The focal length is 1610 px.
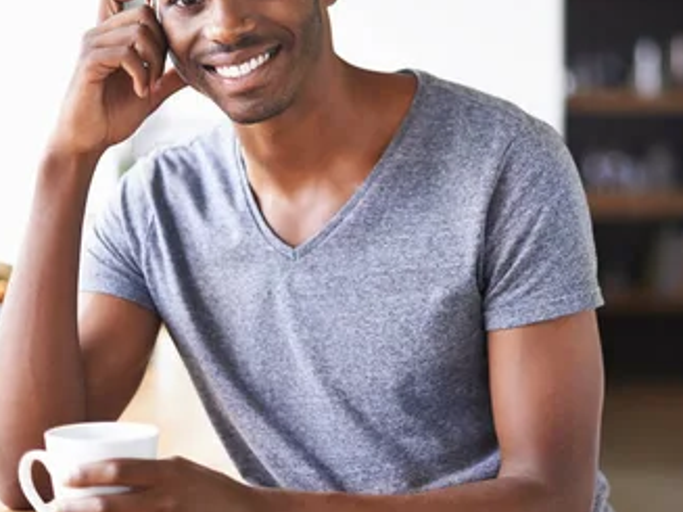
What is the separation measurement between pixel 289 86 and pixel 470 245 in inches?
10.0

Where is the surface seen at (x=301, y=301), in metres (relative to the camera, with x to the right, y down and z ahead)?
(-0.04, 0.05, 1.63)

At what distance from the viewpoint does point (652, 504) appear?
4814mm

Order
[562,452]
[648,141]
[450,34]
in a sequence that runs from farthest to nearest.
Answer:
[648,141]
[450,34]
[562,452]

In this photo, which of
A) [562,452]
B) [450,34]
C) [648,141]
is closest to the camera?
[562,452]

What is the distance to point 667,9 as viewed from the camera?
23.8ft

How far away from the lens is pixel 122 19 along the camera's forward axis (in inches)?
68.0

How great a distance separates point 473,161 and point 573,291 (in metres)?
0.17

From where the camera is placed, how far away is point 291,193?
1699 millimetres

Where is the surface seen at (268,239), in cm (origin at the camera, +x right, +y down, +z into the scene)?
(-8, -2, 167)

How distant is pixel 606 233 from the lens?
733 centimetres

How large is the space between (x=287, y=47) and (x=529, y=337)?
39 cm

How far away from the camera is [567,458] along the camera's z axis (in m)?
1.54

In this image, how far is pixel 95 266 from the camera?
1791 mm

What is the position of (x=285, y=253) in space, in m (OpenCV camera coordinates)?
(-0.06, 0.00, 1.65)

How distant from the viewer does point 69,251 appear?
1.70 metres

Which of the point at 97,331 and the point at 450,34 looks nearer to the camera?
the point at 97,331

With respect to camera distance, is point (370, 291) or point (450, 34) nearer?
point (370, 291)

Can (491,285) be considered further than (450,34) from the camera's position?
No

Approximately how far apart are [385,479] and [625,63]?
230 inches

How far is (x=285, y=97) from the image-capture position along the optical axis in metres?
1.66

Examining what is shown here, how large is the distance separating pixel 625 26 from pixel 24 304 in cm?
592

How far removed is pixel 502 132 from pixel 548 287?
18 centimetres
